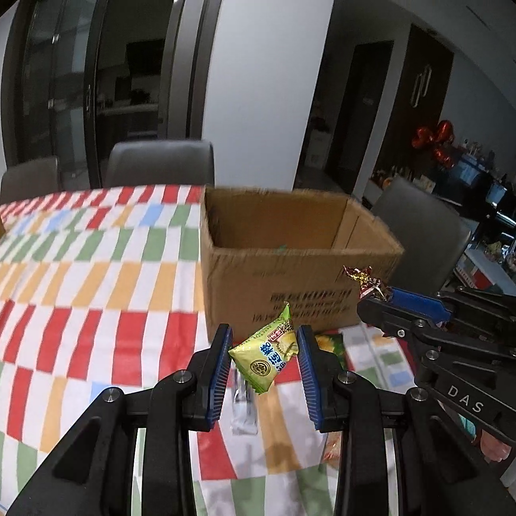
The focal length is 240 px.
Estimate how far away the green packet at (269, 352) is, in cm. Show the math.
Real size ≈ 3.1 cm
Edge pixels: (242, 375), (294, 332)
Size in pixels = √((294 − 242)² + (375 − 332)²) = 67 px
Distance = focal length × real size ÷ size in pixels = 240 × 3.1 ÷ 67 = 11.1 cm
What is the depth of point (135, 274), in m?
0.37
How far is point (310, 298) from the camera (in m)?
0.27
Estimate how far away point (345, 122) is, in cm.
277.0
